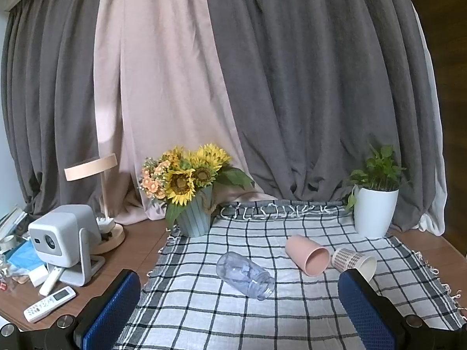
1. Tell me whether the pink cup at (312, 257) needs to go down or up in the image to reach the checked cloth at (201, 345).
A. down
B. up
A
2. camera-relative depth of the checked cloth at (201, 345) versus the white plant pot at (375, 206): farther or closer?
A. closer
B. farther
A
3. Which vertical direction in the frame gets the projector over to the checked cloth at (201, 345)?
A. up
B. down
B
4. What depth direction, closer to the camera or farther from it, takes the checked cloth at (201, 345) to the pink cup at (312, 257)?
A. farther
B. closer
A
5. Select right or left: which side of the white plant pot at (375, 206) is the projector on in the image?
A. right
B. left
B
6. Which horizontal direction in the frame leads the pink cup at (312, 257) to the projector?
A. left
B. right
A
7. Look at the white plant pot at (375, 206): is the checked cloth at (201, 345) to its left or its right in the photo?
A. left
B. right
A
